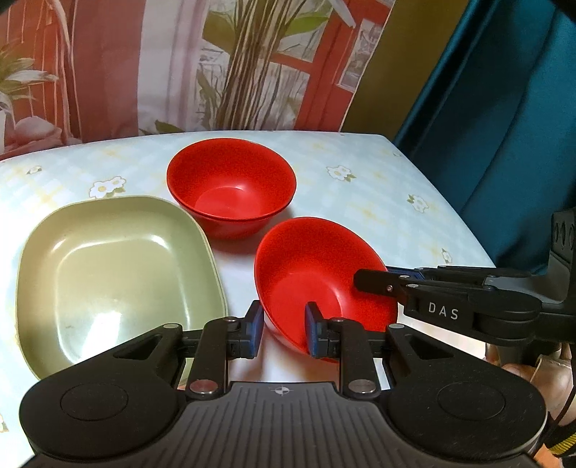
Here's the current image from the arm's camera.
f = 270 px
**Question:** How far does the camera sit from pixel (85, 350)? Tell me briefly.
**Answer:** Close to 5.6 in.

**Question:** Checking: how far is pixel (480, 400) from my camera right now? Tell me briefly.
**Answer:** Looks like 1.7 in.

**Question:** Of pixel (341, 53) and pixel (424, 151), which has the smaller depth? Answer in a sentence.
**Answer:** It's pixel (341, 53).

